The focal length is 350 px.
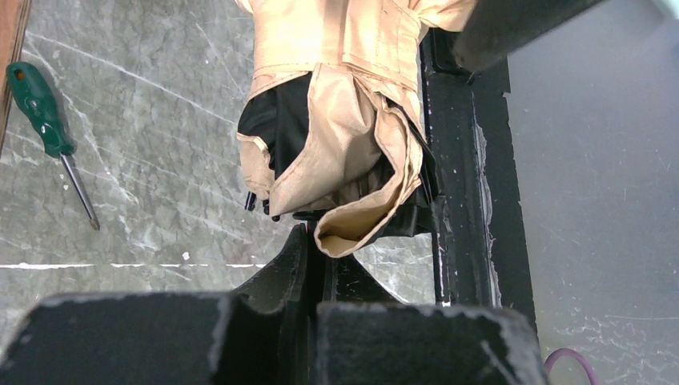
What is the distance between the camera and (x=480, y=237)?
0.401 meters

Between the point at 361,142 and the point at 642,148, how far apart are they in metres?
0.596

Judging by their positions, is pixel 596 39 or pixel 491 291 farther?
pixel 596 39

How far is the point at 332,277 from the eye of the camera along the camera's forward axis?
89mm

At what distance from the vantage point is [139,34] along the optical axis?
353 millimetres

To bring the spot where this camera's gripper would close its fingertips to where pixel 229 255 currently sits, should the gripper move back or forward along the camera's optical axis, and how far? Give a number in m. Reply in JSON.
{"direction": "forward", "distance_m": 0.182}

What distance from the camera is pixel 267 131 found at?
112 mm

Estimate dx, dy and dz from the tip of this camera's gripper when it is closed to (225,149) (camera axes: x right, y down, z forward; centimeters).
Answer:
(-10.9, -6.3, 20.2)

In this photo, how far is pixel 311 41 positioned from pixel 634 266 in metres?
0.544

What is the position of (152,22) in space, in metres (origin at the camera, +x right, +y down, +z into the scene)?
(-0.195, -0.180, 0.359)

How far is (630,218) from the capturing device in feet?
1.530

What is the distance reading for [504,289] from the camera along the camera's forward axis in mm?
392

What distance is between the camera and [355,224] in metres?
0.102

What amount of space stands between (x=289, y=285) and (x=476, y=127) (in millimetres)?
405

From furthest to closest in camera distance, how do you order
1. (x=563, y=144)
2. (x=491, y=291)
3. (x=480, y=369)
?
(x=563, y=144) > (x=491, y=291) > (x=480, y=369)

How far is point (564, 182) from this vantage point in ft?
1.474

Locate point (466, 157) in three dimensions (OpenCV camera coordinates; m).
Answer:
(0.156, -0.045, 0.421)

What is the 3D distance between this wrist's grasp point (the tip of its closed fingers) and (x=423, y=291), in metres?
0.260

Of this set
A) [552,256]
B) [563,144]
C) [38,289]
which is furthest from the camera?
[563,144]

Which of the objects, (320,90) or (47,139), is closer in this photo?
(320,90)

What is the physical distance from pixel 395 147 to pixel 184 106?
309mm

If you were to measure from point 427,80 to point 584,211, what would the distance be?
0.877ft

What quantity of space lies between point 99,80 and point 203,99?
97 mm

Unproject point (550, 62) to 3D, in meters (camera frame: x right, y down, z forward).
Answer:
(0.302, -0.188, 0.488)

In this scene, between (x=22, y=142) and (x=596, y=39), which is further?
(x=596, y=39)

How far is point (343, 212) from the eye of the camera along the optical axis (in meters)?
0.096

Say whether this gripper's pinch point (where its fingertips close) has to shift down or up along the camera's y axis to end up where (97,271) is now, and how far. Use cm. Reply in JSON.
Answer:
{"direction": "down", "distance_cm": 5.0}
